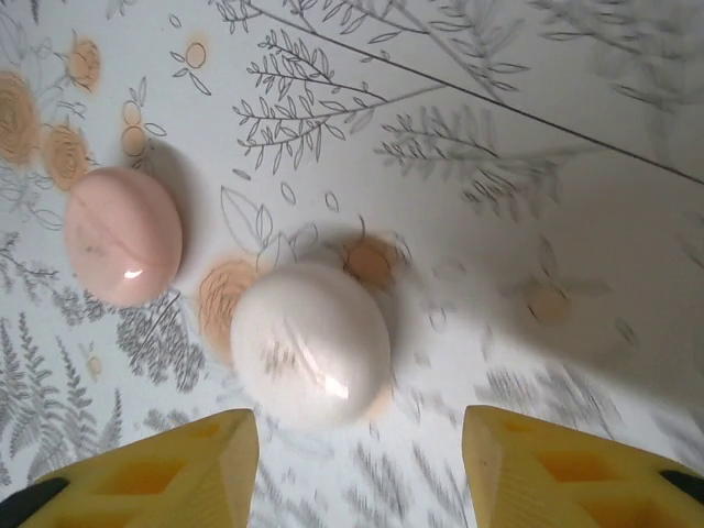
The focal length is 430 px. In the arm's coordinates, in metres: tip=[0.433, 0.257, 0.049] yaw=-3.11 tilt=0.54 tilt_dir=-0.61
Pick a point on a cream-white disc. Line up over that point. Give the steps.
Cream-white disc: at (310, 356)
Where the gripper would land: (411, 371)
Offset right in the image: about -0.021 m
Offset up in the image: about 0.009 m
Image right, in the arm's axes = (cos(yaw), sin(yaw)) = (cos(-3.11), sin(-3.11)) = (-1.000, -0.032)
Image up, in the arm's axes = (-sin(yaw), cos(yaw)) = (0.032, -1.000)
Move = offset right * image right + offset up * image up = -0.021 * (-1.000, -0.032) + 0.009 * (0.032, -1.000) = (0.021, -0.008) m
Target = tip + move = (0.433, 0.257) + (0.021, -0.008) = (0.454, 0.249) m
Distance to move = sqrt(0.021^2 + (-0.008)^2) = 0.022 m
Already lined up (within 0.02 m)? 0.022 >= 0.02, so no
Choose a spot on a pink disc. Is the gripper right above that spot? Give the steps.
Pink disc: at (122, 233)
Where the gripper would land: (411, 371)
Offset right in the image: about -0.091 m
Offset up in the image: about 0.041 m
Image right, in the arm's axes = (cos(yaw), sin(yaw)) = (cos(-3.11), sin(-3.11)) = (-1.000, -0.032)
Image up, in the arm's axes = (-sin(yaw), cos(yaw)) = (0.032, -1.000)
Move = offset right * image right + offset up * image up = -0.091 * (-1.000, -0.032) + 0.041 * (0.032, -1.000) = (0.092, -0.038) m
Target = tip + move = (0.433, 0.257) + (0.092, -0.038) = (0.525, 0.219) m
Distance to move = sqrt(0.092^2 + (-0.038)^2) = 0.100 m
Lined up (within 0.02 m)? 0.100 >= 0.02, so no
